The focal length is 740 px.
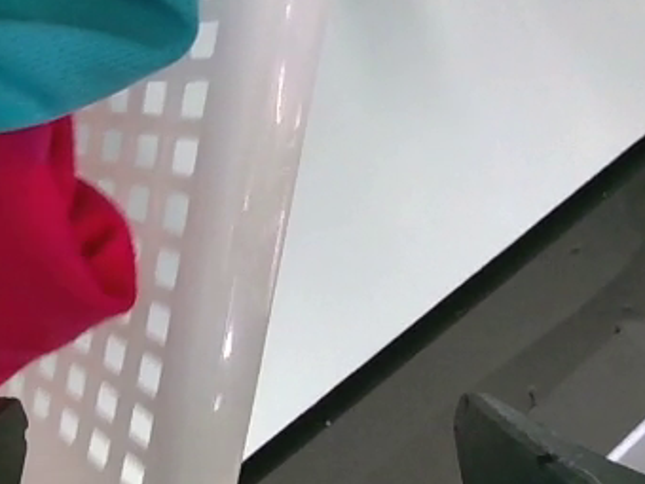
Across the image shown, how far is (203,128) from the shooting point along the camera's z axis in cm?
13.3

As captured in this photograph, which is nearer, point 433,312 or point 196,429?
point 196,429

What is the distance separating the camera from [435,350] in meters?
0.293

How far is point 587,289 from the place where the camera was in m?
0.336

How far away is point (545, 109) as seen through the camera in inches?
12.12

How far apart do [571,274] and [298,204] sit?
0.140 metres

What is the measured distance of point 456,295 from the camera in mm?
298

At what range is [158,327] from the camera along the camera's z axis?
0.451ft

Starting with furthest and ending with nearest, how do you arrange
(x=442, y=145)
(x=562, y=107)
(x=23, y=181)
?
1. (x=562, y=107)
2. (x=442, y=145)
3. (x=23, y=181)

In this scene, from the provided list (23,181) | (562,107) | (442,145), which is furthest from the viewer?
(562,107)

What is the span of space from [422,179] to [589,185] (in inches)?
3.64

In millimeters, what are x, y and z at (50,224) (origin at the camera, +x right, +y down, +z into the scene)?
(-49, -3, 130)

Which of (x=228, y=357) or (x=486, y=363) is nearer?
(x=228, y=357)

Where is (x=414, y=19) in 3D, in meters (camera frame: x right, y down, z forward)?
(0.030, -0.075, 0.267)

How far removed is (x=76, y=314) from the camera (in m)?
0.135

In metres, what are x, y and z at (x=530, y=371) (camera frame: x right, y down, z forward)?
(0.088, 0.056, 0.324)

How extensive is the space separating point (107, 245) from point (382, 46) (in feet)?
0.498

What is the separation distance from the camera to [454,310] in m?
0.299

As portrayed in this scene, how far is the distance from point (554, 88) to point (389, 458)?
15.9 cm

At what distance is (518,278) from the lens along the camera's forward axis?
0.312m

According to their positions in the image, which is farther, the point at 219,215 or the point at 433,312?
the point at 433,312

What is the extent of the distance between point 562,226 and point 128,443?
0.234 metres

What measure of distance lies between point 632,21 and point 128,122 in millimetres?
248
